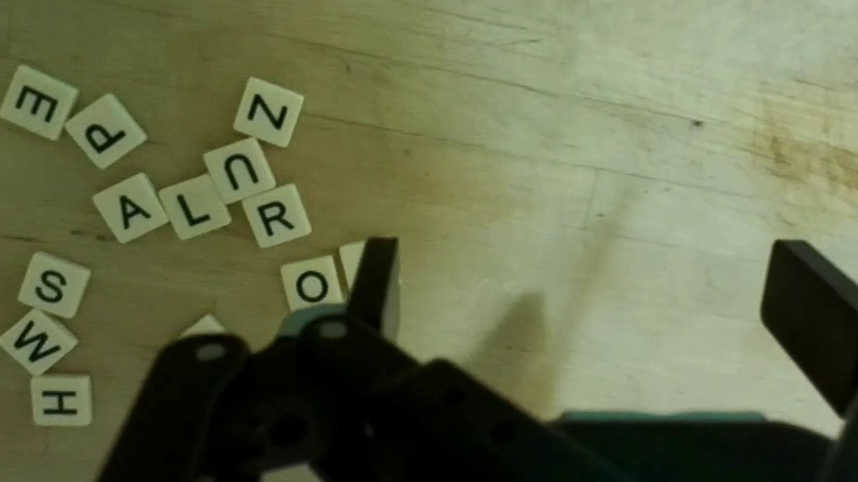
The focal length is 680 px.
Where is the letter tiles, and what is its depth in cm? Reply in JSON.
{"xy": [194, 207], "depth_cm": 23.0}
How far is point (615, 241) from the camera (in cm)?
25.0
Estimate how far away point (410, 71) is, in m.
0.23
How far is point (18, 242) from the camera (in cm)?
23.2
